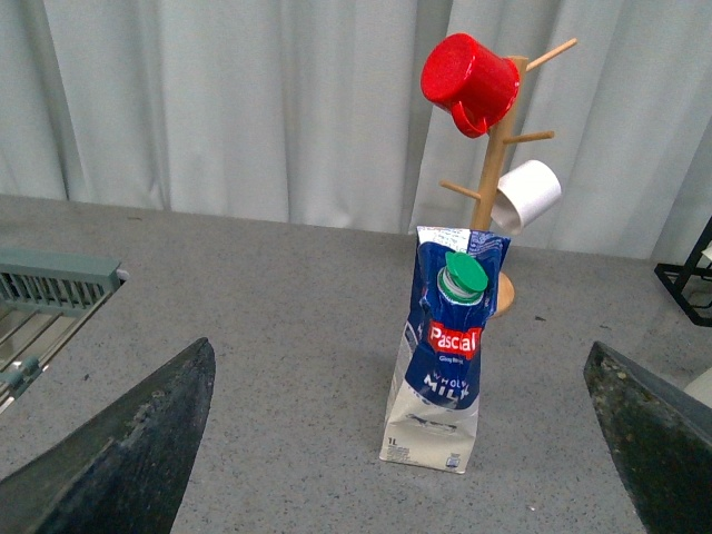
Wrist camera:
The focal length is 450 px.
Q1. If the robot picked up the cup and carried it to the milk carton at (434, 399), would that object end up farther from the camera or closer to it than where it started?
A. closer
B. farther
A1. A

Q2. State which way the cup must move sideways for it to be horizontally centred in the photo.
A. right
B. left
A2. B

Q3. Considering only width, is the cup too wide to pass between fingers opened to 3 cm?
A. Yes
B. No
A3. A

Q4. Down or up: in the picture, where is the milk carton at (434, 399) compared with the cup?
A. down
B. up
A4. A

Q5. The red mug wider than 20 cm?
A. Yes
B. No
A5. B

